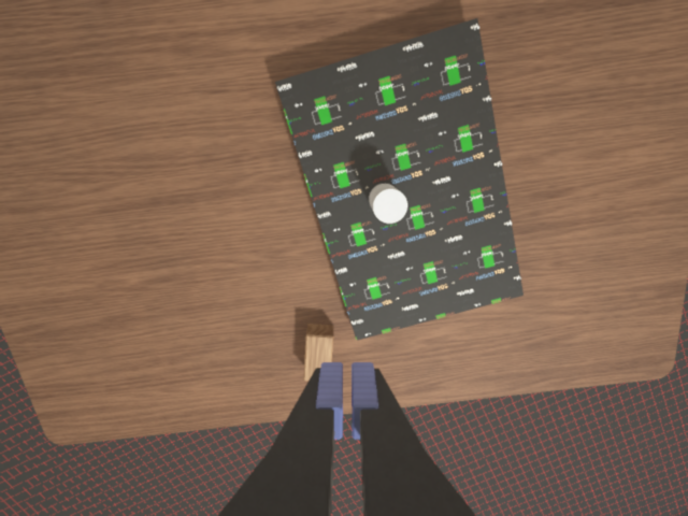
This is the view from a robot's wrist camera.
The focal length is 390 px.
| the book near (418, 149) depth estimate | 33.2 centimeters |
| deeper object, the spot at pixel (589, 425) vs the cylinder near (387, 203) | the spot at pixel (589, 425) |
| the book near (418, 149)–the cylinder near (387, 203) distance | 6.3 centimeters |
| the block near (317, 347) observed depth | 38.2 centimeters |
| the spot at pixel (403, 115) distance to camera | 32.4 centimeters |
| the spot at pixel (245, 91) distance from viewpoint | 33.8 centimeters |
| direct distance the block near (317, 347)–the spot at pixel (403, 115) | 22.5 centimeters |
| the spot at pixel (450, 186) camera range | 34.2 centimeters |
